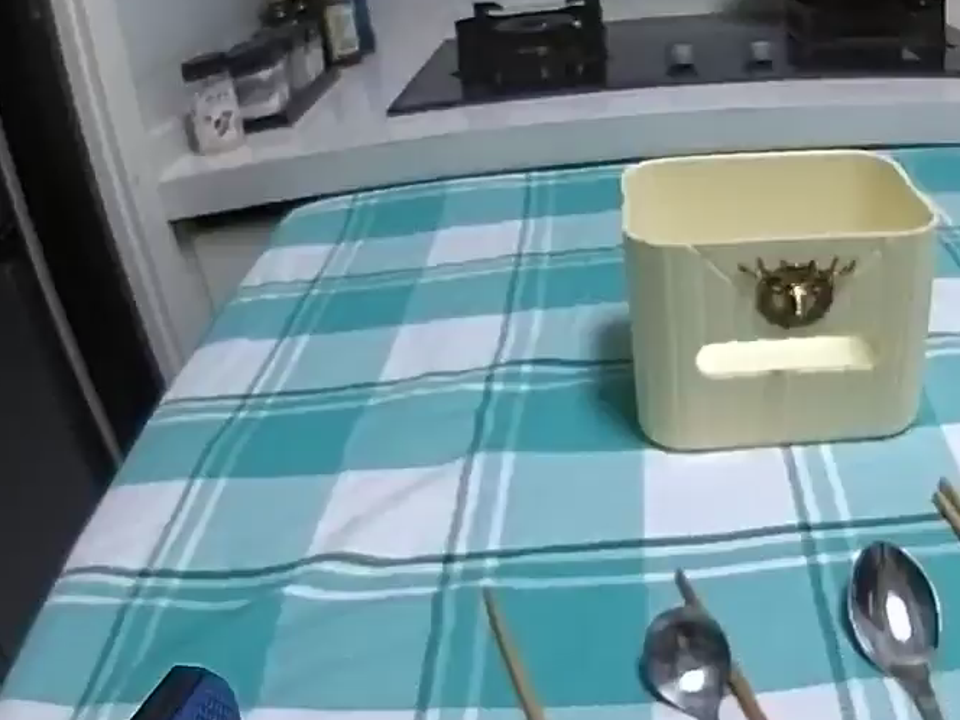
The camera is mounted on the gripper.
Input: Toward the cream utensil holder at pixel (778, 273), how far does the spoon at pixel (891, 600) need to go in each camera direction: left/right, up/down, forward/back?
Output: 3.8 centimetres to the left, then 14.8 centimetres up, then 6.2 centimetres forward
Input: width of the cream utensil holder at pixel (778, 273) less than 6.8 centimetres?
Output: no
